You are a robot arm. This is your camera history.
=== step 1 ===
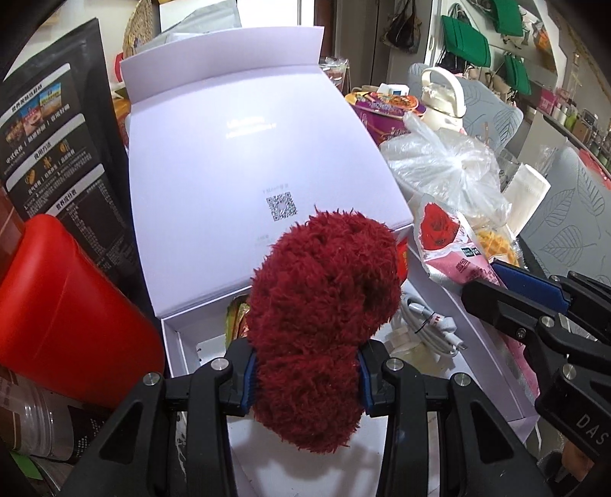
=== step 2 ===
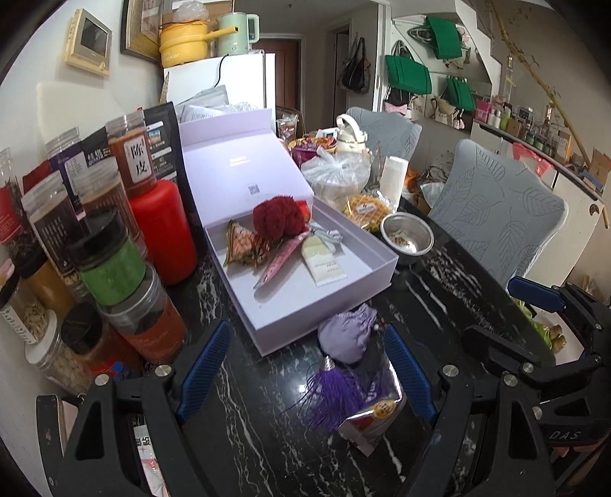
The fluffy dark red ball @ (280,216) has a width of 6.5 cm.
